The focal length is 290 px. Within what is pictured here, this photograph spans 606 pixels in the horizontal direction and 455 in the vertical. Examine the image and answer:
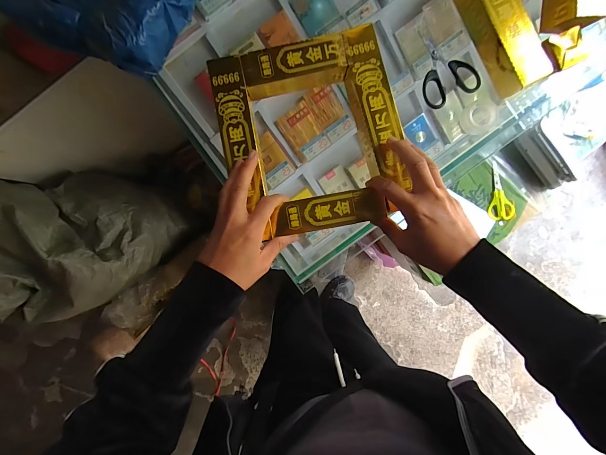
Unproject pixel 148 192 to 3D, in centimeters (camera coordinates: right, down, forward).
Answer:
(-51.2, -11.6, 96.6)

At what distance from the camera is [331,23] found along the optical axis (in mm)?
486

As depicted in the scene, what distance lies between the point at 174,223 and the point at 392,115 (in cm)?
89.3

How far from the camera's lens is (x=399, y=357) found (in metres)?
1.26

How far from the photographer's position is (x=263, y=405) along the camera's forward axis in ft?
1.49

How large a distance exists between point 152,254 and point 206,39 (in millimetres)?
727

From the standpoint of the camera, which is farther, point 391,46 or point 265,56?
point 391,46

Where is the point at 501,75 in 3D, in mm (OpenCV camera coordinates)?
(264, -201, 389)

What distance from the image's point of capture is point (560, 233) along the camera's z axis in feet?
4.05

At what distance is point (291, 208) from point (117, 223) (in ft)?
2.42

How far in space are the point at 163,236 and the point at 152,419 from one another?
0.82 m

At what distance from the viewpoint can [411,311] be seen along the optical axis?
4.126ft

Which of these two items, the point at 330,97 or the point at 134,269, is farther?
the point at 134,269

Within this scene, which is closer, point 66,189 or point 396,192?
point 396,192

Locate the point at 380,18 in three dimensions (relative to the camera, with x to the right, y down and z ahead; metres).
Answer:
(0.134, -0.361, 0.505)

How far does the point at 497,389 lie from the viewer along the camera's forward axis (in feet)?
4.02

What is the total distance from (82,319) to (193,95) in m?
1.35

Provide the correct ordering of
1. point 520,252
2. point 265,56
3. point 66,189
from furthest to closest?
point 520,252
point 66,189
point 265,56

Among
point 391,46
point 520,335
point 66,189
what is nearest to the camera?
point 520,335

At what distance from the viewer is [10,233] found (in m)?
0.73

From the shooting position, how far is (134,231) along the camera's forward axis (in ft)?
3.00

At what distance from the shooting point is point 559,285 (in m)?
1.25

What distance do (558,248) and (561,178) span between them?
884 millimetres
